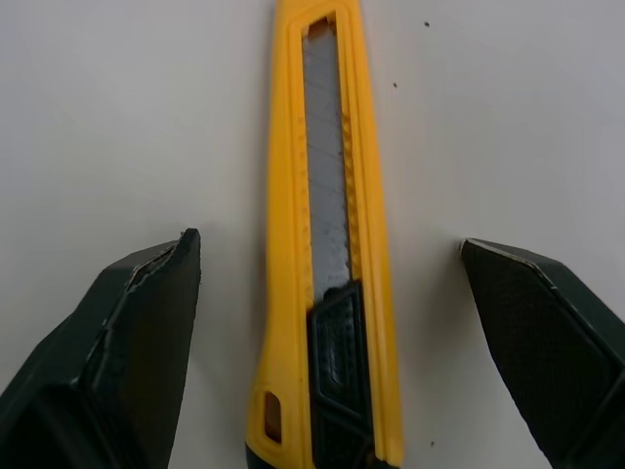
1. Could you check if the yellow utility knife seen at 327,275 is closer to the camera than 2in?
no
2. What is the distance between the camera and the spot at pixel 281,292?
3.4in
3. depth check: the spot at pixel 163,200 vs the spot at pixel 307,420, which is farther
the spot at pixel 163,200
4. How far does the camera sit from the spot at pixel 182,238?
3.7in
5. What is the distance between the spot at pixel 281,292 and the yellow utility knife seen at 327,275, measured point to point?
0.4in
